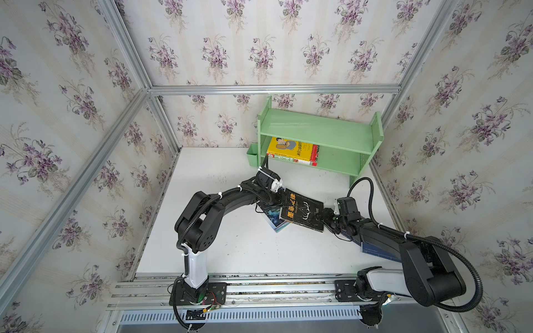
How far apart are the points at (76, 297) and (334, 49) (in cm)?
129.1
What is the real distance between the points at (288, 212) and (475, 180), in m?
0.653
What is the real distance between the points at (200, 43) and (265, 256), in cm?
95.2
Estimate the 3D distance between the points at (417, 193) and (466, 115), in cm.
36.6
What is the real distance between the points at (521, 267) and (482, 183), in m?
0.243
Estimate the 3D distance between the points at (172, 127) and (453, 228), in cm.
137.5
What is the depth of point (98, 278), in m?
0.688
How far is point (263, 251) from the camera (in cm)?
84.7
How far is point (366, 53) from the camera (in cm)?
90.2
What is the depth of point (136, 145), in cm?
90.5
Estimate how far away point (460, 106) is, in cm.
73.5
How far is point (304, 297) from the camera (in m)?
0.738
